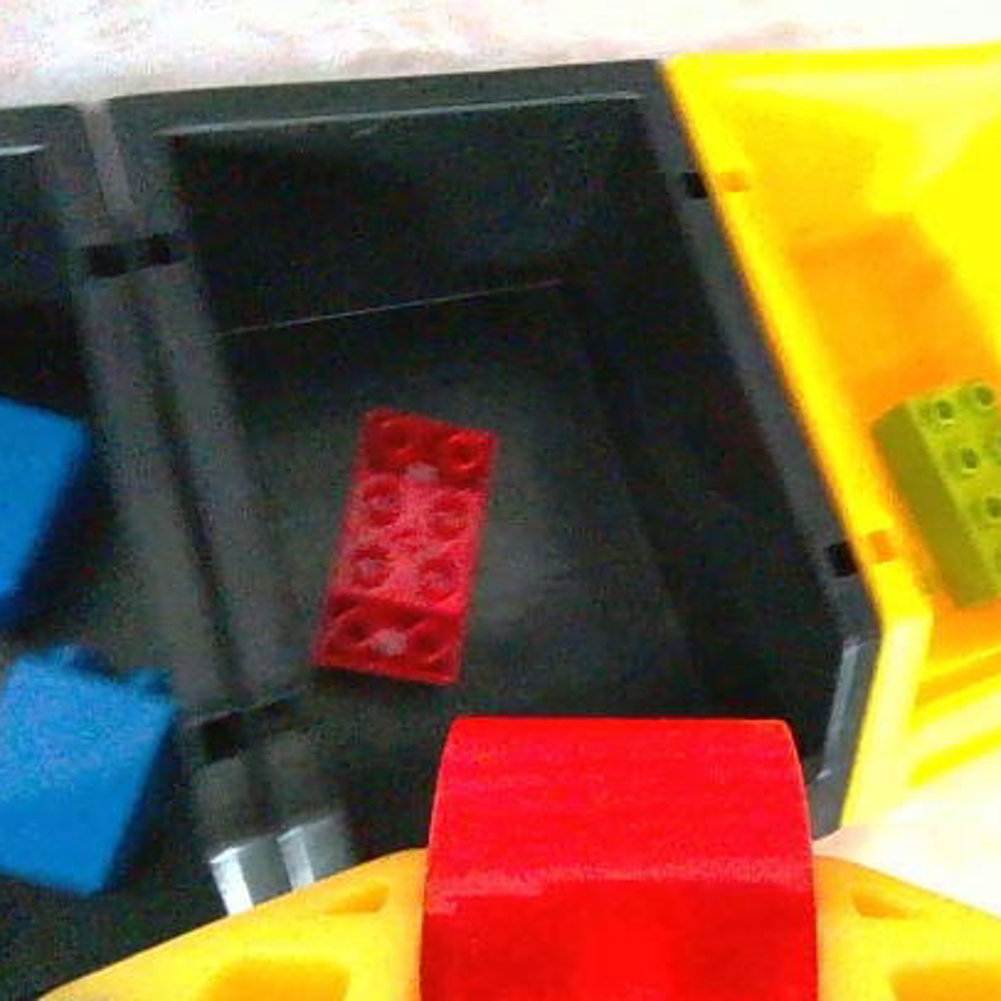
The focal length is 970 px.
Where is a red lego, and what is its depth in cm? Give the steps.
Pixel: (393, 620)
Edges: (384, 674), (430, 420)
Apparent size = √((430 − 384)² + (674 − 420)²) = 258 px
True size ≈ 6.3 cm
Distance = focal length × true size ÷ apparent size = 970 × 6.3 ÷ 258 = 23.7 cm
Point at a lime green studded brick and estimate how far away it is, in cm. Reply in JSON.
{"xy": [962, 474], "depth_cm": 28.1}
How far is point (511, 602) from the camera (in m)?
0.255
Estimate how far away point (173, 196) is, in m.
0.179
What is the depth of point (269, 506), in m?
0.244
